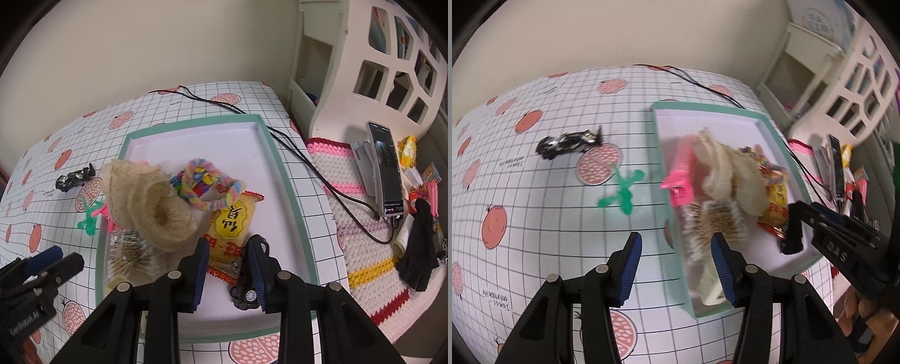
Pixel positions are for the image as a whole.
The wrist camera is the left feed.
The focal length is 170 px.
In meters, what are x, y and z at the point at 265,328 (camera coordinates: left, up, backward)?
(-0.038, -0.129, -0.131)

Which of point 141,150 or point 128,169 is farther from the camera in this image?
point 141,150

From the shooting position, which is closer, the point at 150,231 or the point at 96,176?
the point at 150,231

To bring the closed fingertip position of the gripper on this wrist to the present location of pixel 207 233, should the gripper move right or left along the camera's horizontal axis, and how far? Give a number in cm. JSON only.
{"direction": "left", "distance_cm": 2.0}

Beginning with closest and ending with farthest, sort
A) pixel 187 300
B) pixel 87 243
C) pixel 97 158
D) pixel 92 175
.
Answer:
pixel 187 300, pixel 87 243, pixel 92 175, pixel 97 158

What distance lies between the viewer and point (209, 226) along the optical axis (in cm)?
16.5

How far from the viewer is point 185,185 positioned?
171 millimetres

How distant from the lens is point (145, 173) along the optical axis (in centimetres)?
16.9

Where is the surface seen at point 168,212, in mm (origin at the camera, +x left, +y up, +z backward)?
(59, -15, -166)

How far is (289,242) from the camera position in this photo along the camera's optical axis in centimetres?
17.8

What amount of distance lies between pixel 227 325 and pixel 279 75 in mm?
579

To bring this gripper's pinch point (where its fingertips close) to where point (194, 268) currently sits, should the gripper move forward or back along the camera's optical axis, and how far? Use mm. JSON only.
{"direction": "back", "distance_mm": 45}

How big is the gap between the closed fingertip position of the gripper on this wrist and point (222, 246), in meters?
0.025

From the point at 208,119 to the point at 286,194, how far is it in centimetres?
16.7

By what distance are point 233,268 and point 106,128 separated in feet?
1.357

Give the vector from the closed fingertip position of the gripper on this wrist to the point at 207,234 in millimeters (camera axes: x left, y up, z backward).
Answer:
(19, 2, -30)

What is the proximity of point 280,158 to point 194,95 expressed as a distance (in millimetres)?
271

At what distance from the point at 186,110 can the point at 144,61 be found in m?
0.249

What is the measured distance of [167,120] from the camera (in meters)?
0.304

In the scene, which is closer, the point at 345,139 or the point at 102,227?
the point at 102,227

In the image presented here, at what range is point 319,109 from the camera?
213 mm

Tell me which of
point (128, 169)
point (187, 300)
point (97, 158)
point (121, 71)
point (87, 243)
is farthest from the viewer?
point (121, 71)

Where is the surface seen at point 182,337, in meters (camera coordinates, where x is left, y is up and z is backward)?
(0.041, -0.129, -0.116)

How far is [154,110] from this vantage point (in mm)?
331

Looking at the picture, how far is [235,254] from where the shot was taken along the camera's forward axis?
0.150 metres

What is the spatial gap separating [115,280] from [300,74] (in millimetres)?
612

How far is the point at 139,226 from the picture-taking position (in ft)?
0.411
